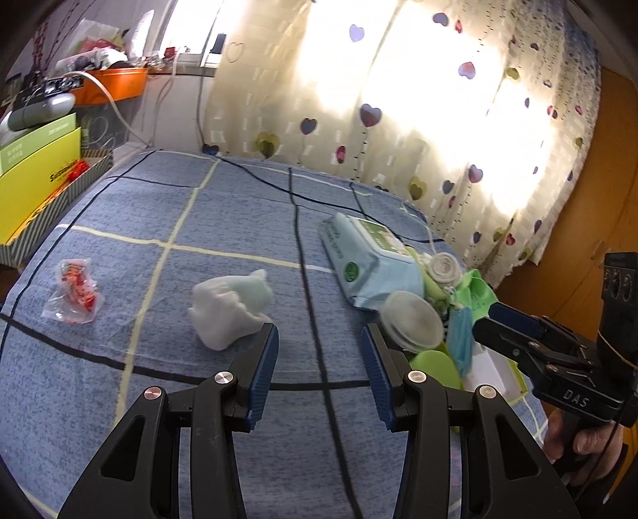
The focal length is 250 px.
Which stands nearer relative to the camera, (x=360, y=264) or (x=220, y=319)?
(x=220, y=319)

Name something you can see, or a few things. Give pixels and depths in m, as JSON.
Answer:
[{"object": "blue checked cover", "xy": [199, 223], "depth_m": 0.303}]

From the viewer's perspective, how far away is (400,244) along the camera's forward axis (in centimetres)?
31.1

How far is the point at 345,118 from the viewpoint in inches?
21.11

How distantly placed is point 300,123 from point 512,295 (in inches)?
43.04

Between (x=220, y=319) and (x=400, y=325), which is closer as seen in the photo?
(x=220, y=319)

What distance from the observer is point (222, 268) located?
26.1cm

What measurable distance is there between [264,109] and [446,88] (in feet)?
1.657

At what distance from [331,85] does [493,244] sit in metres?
0.874

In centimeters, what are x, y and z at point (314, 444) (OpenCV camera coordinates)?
(-0.2, 13.6, 15.4)

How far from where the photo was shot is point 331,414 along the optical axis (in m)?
0.179

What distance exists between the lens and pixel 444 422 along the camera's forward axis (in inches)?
2.08

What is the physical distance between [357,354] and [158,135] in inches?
27.75

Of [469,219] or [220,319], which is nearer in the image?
[220,319]

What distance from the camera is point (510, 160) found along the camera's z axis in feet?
2.020

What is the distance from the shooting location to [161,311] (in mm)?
190

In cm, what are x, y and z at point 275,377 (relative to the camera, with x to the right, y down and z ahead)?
(-3.5, 9.2, 19.0)

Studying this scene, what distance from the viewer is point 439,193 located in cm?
65.7
